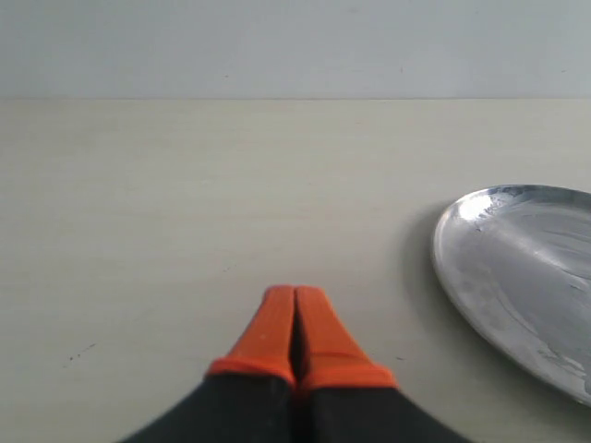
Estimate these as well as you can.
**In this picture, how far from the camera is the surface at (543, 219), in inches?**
About 17.3 inches

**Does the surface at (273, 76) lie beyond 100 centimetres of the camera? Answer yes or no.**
No

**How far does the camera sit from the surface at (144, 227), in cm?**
About 40.9 centimetres

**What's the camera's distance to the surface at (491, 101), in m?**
About 0.678 metres

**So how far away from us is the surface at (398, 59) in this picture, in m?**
About 0.642 metres

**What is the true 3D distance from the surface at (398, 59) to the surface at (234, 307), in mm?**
About 455 millimetres

